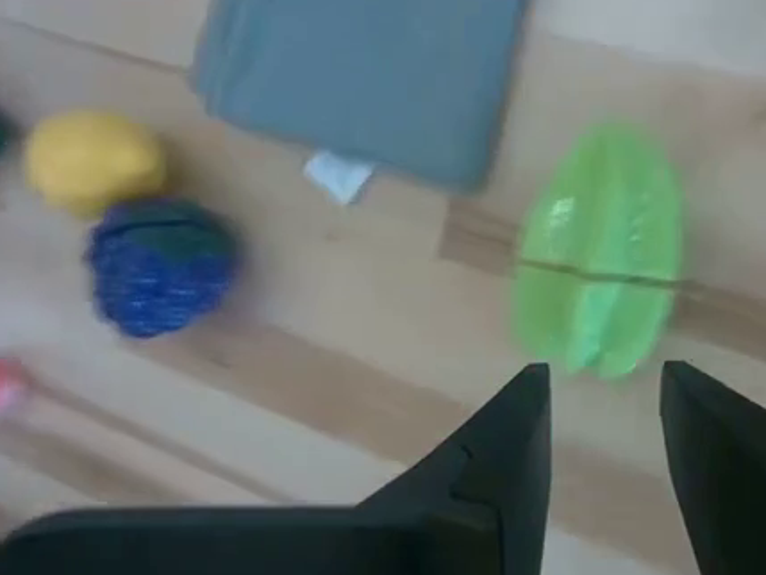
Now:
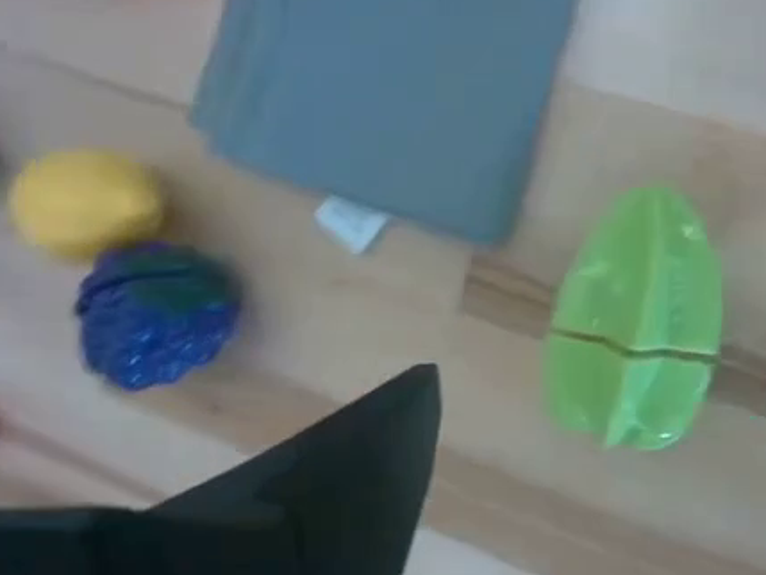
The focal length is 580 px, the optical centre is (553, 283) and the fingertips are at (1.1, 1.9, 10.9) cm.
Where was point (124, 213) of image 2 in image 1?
[128, 169]
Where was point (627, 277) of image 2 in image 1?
[585, 211]
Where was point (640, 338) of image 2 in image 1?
[597, 263]
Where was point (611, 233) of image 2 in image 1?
[572, 167]
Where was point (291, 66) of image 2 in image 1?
[278, 24]
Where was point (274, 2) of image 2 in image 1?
out of view
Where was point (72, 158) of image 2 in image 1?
[78, 116]
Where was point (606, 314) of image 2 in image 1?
[566, 245]
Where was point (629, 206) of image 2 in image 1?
[590, 142]
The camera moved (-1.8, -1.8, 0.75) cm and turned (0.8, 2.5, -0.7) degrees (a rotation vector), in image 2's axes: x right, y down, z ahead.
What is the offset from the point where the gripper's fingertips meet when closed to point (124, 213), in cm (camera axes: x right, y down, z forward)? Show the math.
Match in image 1: (128, 169)
Lens distortion: small
Without the rotation = (128, 169) rotated by (-0.8, -2.5, 0.7) degrees = (91, 168)
Shift in y = 168 − 213 = -45 px
Pixels from centre = 168 − 283 = -115 px
Depth = (focal length × move down − pixels from centre × move ahead) ÷ shift = (580 × (-1.8) − (-115) × 0.75) ÷ (-45) = (-1044 − (-86.25)) ÷ (-45) = -957.75 ÷ (-45) = 21.3 cm
Right of the camera ≈ -16.0 cm
Down from the camera ≈ -2.6 cm
From the fingertips = (right, down, depth) − fingertips = (-16.0, -2.6, 21.3) − (1.1, 1.9, 10.9) = (-17.1, -4.5, 10.4) cm
Between the fingers? no
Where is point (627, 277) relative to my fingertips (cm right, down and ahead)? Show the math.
Match in image 1: (585, 211)
Lens distortion: small
Without the rotation = (585, 211) rotated by (-0.8, -2.5, 0.7) degrees = (560, 220)
Shift in x = 560 − 627 = -67 px
Pixels from centre = 560 − 553 = 7 px
Depth = (focal length × move right − pixels from centre × move ahead) ÷ shift = (580 × (-1.8) − 7 × 0.75) ÷ (-67) = (-1044 − 5.25) ÷ (-67) = -1049.25 ÷ (-67) = 15.7 cm
Right of the camera = (x − centre x) × depth ÷ focal length = (627 − 553) × 15.7 ÷ 580 = 2.0 cm
Down from the camera = (y − centre y) × depth ÷ focal length = (277 − 283) × 15.7 ÷ 580 = -0.2 cm
From the fingertips = (right, down, depth) − fingertips = (2.0, -0.2, 15.7) − (1.1, 1.9, 10.9) = (0.9, -2.1, 4.8) cm
Between the fingers? no
